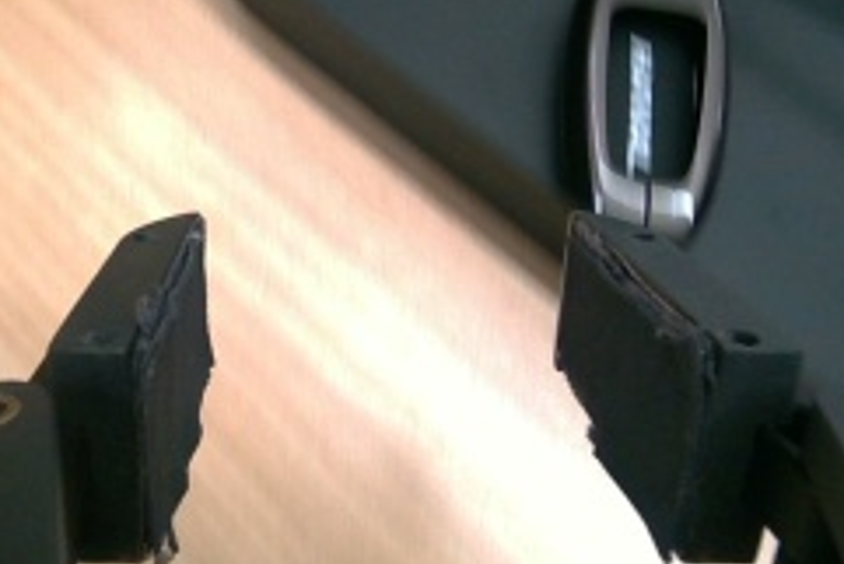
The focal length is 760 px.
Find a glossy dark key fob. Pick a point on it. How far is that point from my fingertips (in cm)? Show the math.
Where the fingertips would meet: at (381, 271), depth ≈ 11.2 cm
Glossy dark key fob: at (660, 85), depth ≈ 20.5 cm
Forward = object depth − fingertip depth = 20.5 − 11.2 = 9.3 cm
Right of the fingertips ≈ 8.3 cm
Down from the fingertips ≈ -4.5 cm
Total distance = √(forward² + right² + down²) = √(9.3² + 8.3² + (-4.5)²) = 13.3 cm
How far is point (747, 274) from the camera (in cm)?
19.2
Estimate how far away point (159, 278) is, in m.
0.083
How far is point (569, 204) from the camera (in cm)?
17.5
